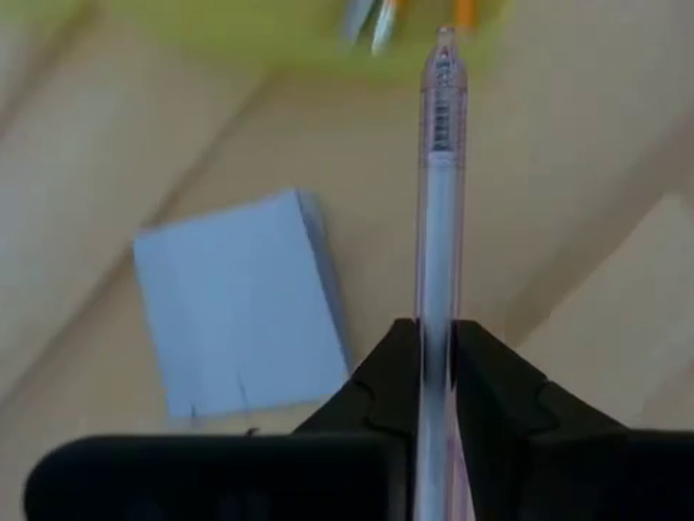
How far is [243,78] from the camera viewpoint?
0.183 meters

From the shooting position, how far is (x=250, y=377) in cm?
18.1

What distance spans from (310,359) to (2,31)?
0.183 metres

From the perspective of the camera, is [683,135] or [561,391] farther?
[683,135]

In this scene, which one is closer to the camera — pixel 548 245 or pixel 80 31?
pixel 548 245

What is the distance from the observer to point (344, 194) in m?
0.175

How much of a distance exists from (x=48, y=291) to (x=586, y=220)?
8.37 inches

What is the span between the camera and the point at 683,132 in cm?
15.5

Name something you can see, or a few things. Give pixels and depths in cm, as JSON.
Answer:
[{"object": "pink pencil", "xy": [435, 217], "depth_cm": 9.4}]

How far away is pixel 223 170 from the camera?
185 mm

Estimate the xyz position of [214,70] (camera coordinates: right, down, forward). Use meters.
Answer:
(-0.050, -0.073, 0.185)

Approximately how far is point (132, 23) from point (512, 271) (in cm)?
17.5

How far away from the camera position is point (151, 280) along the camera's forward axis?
0.189 metres

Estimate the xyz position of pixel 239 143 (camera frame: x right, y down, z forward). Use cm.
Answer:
(-4.1, -4.4, 18.4)

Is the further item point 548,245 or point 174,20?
point 174,20

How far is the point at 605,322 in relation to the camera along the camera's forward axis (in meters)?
0.157

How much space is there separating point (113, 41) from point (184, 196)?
0.223ft

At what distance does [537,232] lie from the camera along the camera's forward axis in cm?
16.1
